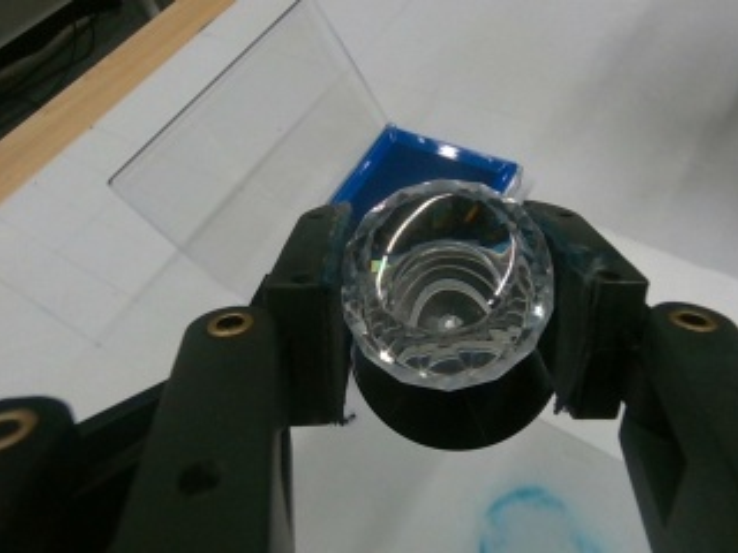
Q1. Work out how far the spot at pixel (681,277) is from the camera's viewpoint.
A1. ~0.229 metres

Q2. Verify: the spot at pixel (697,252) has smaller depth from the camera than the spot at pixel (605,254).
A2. no

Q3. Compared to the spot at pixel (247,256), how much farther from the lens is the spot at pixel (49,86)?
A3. ~1.440 metres

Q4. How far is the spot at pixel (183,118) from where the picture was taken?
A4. ~0.221 metres

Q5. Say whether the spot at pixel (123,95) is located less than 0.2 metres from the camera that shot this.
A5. no

